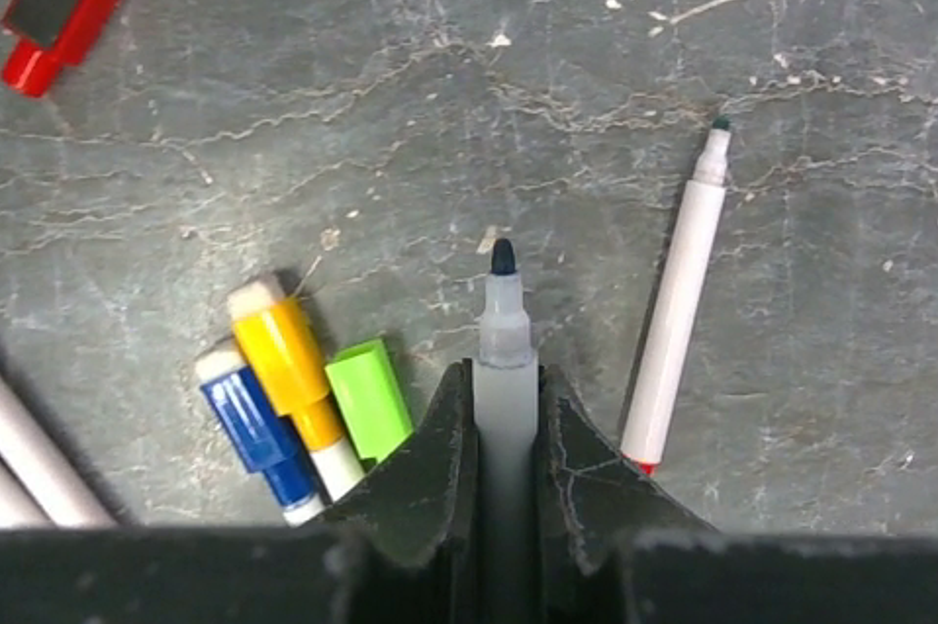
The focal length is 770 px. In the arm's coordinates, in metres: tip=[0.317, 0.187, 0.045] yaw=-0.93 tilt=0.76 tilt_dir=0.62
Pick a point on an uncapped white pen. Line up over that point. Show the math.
Uncapped white pen: at (502, 341)
Going straight down, the gripper lands at: (509, 355)
Gap right in the picture ≈ -0.002 m
Gap up in the picture ≈ 0.016 m
Picture right, in the arm's axes = (cos(yaw), sin(yaw)) = (cos(-0.93), sin(-0.93)) = (0.598, -0.802)
Picture up, in the arm's axes = (-sin(yaw), cos(yaw)) = (0.802, 0.598)
Move = gap right · picture right + gap up · picture up = -0.002 · (0.598, -0.802) + 0.016 · (0.802, 0.598) = (0.012, 0.011) m
New position = tip + move = (0.317, 0.187) + (0.012, 0.011) = (0.329, 0.198) m
Length of the move = √(0.012² + 0.011²) = 0.016 m
Lined up already (within 0.02 m)? 0.016 < 0.02, so yes
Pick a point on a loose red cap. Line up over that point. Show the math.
Loose red cap: at (61, 10)
Going straight down, the gripper lands at: (509, 355)
Gap right in the picture ≈ -0.093 m
Gap up in the picture ≈ 0.077 m
Picture right, in the arm's axes = (cos(yaw), sin(yaw)) = (cos(-0.93), sin(-0.93)) = (0.598, -0.802)
Picture up, in the arm's axes = (-sin(yaw), cos(yaw)) = (0.802, 0.598)
Move = gap right · picture right + gap up · picture up = -0.093 · (0.598, -0.802) + 0.077 · (0.802, 0.598) = (0.006, 0.121) m
New position = tip + move = (0.317, 0.187) + (0.006, 0.121) = (0.323, 0.308) m
Length of the move = √(0.006² + 0.121²) = 0.121 m
Lined up already (within 0.02 m)? 0.121 ≥ 0.02, so no
